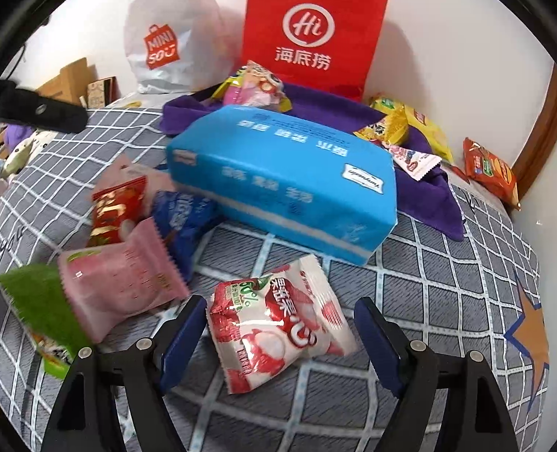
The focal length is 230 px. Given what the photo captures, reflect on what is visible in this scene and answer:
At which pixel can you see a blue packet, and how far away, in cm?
(182, 217), 14.0 cm

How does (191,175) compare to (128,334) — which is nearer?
(128,334)

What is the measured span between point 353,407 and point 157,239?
0.15 meters

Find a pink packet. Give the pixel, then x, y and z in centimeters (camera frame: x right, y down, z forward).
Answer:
(120, 279), at (-8.3, 2.7, 9.4)

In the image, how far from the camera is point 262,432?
0.07 m

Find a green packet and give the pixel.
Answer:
[36,309]

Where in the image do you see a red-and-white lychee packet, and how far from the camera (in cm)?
(277, 327), 9.8 cm

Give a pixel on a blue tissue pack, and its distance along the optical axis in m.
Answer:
[284, 181], 0.121 m

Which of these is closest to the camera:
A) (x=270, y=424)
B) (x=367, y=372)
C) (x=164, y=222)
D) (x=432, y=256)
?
(x=270, y=424)

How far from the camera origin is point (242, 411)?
0.268 feet

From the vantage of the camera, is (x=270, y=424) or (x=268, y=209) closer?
(x=270, y=424)

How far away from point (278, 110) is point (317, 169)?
0.14 metres

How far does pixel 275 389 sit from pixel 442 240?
20.7 cm

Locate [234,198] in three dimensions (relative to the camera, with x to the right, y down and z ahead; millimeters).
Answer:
(-29, -18, 145)

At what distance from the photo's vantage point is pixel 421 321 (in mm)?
128

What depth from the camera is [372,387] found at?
0.315 ft

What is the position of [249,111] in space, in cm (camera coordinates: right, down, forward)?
(-2.3, -9.3, 16.4)

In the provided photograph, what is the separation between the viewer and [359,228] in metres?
0.12

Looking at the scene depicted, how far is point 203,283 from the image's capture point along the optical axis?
0.427ft

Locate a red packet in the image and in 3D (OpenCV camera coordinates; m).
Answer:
(116, 206), at (-0.110, -0.015, 0.124)

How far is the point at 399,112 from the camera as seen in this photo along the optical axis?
10.05 inches

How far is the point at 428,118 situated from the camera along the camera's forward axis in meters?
0.38

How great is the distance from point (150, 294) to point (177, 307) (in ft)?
0.06
